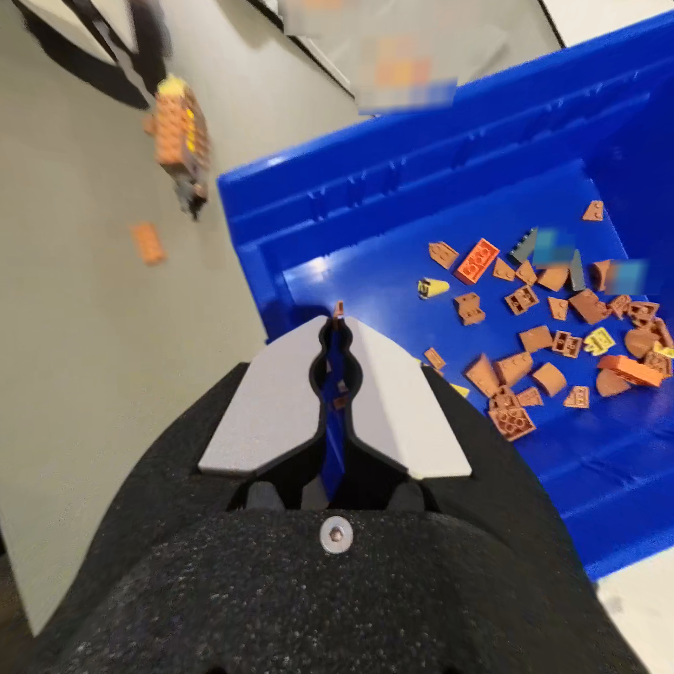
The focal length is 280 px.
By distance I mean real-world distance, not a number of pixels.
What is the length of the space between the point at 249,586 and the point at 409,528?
0.028 metres

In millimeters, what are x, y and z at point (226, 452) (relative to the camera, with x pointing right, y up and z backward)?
(-26, -27, -67)

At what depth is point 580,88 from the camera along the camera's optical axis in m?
0.151

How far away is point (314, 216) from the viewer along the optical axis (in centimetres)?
17.0

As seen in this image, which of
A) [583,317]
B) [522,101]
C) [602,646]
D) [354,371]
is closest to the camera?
[602,646]

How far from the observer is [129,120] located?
0.766 feet

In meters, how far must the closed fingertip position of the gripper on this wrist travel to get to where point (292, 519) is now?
0.102

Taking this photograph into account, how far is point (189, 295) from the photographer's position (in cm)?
22.4

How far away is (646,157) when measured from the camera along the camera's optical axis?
7.65 inches

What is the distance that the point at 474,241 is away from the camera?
8.85 inches

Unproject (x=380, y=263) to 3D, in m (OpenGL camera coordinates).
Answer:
(0.034, 0.059, -0.224)

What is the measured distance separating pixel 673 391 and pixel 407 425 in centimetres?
25.0

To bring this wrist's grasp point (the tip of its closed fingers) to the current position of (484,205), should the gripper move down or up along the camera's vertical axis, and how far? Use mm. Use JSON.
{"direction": "up", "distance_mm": 98}

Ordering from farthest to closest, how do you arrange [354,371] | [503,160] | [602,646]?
1. [503,160]
2. [354,371]
3. [602,646]

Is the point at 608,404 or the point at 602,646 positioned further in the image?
the point at 608,404

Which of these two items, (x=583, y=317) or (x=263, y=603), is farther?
(x=583, y=317)

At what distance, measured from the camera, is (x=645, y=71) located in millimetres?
156

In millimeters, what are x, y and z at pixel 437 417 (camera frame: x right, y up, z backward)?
(28, -22, -78)

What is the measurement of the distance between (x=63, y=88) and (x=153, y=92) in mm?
74

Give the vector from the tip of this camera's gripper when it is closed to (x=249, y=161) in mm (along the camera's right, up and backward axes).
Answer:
(-72, 136, -87)

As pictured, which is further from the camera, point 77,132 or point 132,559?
point 77,132

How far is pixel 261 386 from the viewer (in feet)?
0.282

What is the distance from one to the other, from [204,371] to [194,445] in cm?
16.6

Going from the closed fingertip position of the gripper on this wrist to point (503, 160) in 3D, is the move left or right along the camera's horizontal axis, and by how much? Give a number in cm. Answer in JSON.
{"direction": "right", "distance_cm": 11.1}

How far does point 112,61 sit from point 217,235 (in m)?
0.122

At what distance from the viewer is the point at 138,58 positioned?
237 mm

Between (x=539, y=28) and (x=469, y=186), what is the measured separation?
17.7 centimetres
